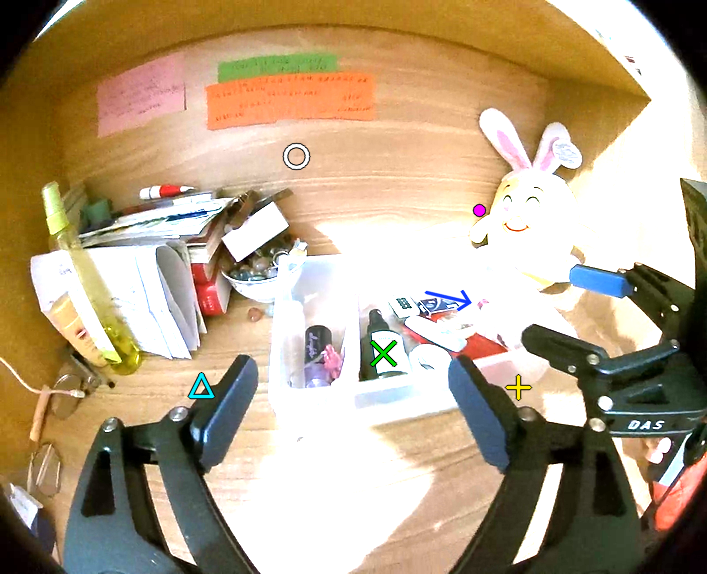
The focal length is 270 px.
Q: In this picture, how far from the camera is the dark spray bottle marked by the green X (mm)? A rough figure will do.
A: ~214mm.
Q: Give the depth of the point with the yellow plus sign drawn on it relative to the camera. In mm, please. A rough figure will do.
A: ~225mm.
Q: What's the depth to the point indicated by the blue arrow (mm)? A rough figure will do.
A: ~339mm.
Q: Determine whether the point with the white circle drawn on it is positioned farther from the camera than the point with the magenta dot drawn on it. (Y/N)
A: N.
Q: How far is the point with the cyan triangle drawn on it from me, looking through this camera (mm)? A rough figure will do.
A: ~226mm.
